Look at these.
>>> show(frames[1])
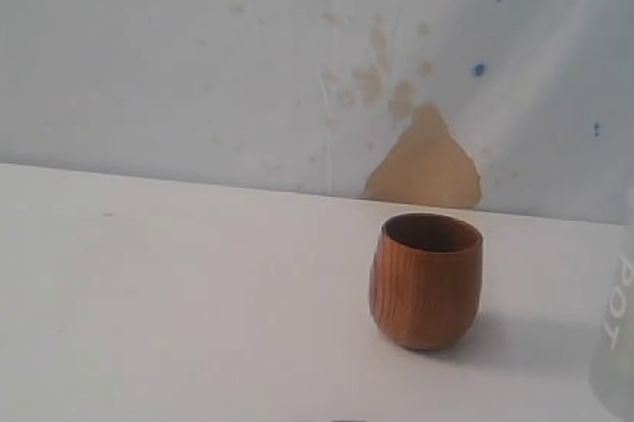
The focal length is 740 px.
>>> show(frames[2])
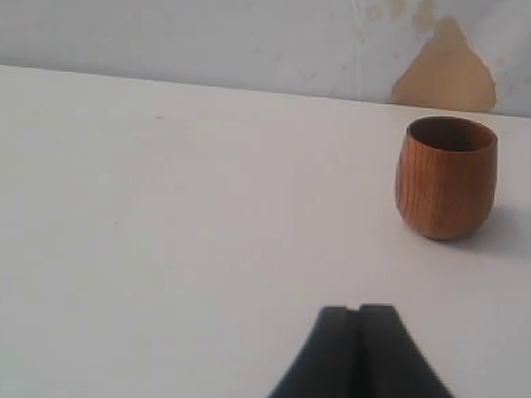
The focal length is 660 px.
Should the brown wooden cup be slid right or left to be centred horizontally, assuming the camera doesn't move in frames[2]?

left

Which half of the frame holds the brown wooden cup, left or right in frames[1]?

right

